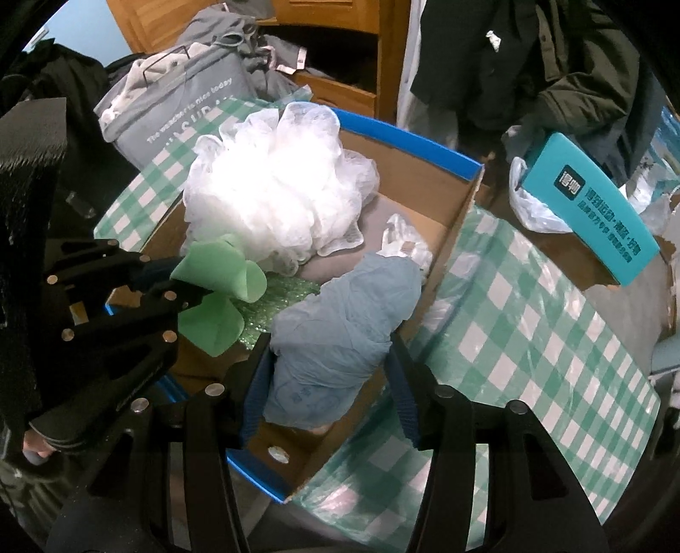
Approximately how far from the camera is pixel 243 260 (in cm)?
14.0

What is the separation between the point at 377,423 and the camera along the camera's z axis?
0.218 m

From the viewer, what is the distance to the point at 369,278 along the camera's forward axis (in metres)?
0.108

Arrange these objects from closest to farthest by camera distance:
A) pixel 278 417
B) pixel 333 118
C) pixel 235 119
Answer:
pixel 278 417, pixel 333 118, pixel 235 119

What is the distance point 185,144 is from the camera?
411mm

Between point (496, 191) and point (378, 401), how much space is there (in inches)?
23.79

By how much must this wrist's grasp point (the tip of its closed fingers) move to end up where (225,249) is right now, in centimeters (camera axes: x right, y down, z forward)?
(-5.8, -5.1, 0.4)

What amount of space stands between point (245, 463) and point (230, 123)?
0.522 metres

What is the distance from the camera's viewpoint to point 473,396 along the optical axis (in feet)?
0.737

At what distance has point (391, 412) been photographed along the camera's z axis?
0.221 m

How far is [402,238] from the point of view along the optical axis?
0.234 metres

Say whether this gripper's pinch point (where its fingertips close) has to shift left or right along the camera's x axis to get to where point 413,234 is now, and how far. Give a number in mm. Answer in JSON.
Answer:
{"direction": "right", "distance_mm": 81}

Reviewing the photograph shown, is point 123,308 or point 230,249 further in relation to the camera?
point 123,308

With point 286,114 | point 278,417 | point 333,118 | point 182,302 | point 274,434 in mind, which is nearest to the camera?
point 278,417

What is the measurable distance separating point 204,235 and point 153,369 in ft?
0.429

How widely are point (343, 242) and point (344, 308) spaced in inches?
4.85

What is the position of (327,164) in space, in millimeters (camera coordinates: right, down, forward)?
(-1, -82, 183)

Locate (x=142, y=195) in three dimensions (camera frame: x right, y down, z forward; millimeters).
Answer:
(-347, -147, 379)

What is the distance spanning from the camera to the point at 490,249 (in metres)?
0.265

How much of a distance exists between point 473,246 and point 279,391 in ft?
0.890

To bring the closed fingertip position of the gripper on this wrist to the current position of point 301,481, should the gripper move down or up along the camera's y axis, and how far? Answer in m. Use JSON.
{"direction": "down", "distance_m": 0.091}

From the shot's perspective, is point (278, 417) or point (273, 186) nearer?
point (278, 417)

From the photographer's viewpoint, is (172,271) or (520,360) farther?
(520,360)

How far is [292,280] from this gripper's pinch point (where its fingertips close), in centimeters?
10.0

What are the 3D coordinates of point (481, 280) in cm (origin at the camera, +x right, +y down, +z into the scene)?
(16.7, 0.6, 25.4)

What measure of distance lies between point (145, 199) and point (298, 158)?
0.373 metres

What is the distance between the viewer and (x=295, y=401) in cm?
10.1
